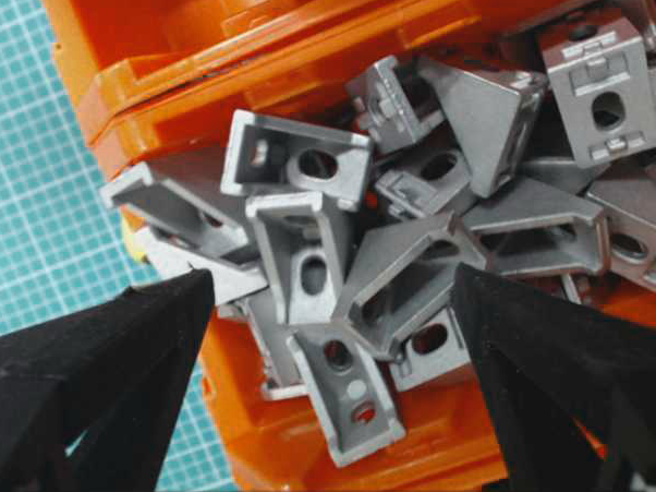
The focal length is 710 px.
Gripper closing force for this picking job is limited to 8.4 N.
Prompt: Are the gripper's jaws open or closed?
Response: The gripper's jaws are open, with a wide gap between them.

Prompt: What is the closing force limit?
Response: 8.4 N

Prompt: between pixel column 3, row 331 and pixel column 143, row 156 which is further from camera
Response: pixel column 3, row 331

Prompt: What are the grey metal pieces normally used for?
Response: joining parts at right angles

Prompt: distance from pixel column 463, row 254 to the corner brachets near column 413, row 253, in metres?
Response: 0.015

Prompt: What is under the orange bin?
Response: A teal surface with a white grid is under the orange bin.

